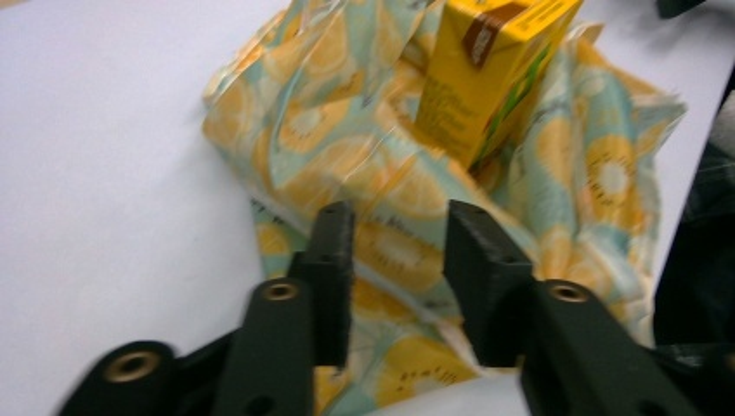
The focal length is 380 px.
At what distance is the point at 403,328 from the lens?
6.55 inches

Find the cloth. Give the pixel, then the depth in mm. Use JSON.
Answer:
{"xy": [347, 156], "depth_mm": 142}

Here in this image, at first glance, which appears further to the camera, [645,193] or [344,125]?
[645,193]

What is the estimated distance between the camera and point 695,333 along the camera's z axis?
0.900 feet

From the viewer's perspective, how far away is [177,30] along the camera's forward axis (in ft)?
1.001

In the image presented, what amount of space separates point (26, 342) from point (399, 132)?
0.631 feet

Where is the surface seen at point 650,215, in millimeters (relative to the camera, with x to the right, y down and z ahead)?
(146, 4, 193)

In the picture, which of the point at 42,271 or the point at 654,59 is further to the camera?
the point at 654,59

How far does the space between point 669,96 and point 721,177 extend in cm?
20.2

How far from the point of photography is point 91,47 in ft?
0.925

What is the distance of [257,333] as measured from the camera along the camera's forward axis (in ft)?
0.199

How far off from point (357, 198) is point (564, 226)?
0.261 ft

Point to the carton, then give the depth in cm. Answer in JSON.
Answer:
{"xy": [486, 78], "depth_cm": 17.1}

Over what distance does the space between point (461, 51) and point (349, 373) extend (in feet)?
0.499

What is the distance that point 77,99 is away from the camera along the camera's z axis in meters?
0.253

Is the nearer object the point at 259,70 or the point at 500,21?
the point at 500,21

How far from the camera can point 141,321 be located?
7.08 inches

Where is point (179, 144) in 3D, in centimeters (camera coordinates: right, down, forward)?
(-12.1, -4.1, 24.0)

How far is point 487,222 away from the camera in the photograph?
91 mm
